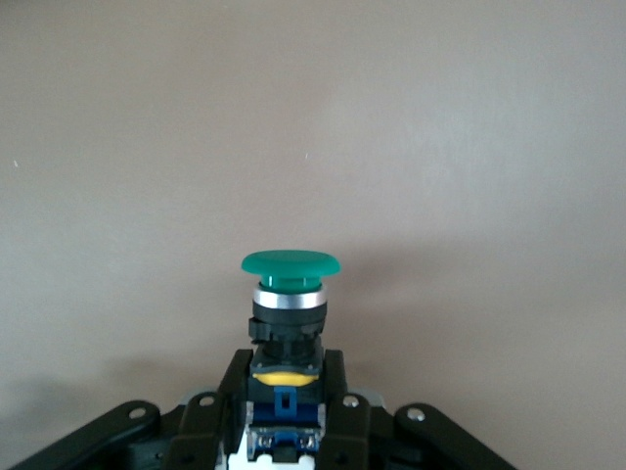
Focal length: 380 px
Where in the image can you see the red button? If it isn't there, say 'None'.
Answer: None
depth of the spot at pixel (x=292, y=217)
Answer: approx. 33.6 centimeters
